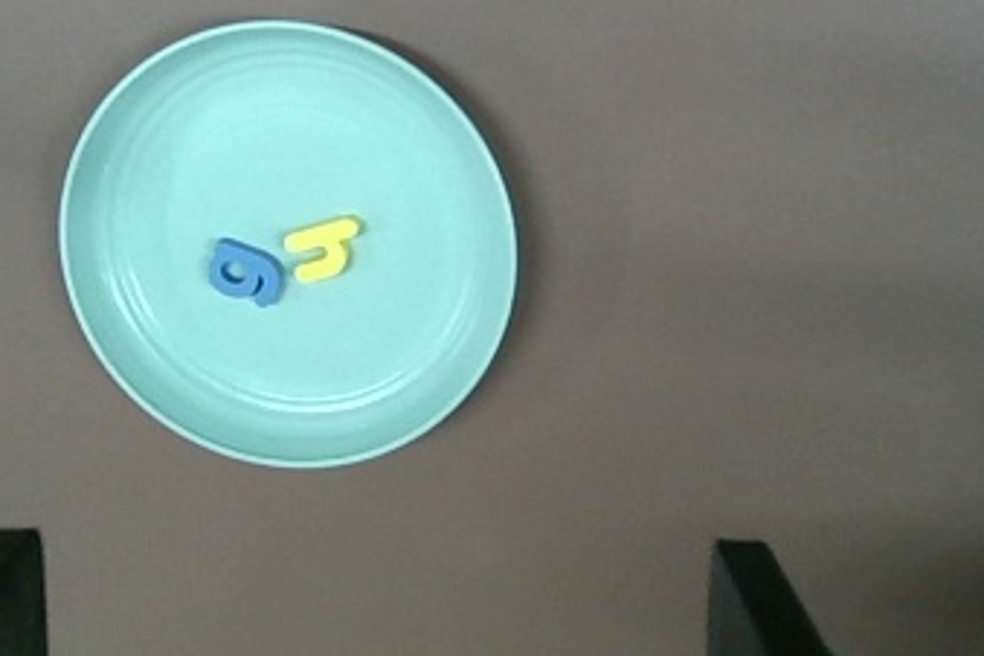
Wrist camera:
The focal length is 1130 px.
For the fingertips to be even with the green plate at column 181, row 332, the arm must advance 14 inches.
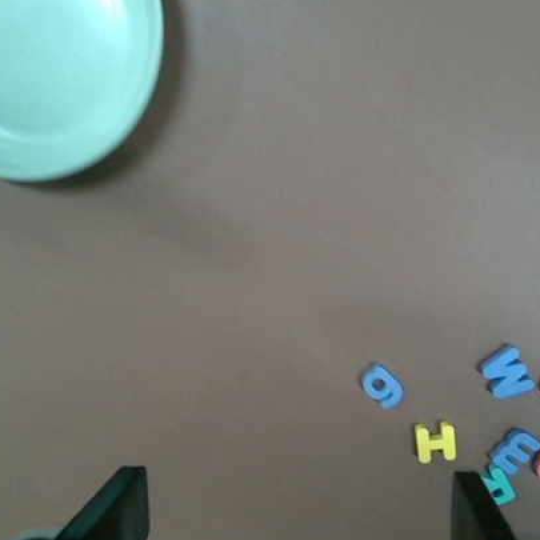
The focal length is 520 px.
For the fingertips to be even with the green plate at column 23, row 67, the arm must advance 8 inches.
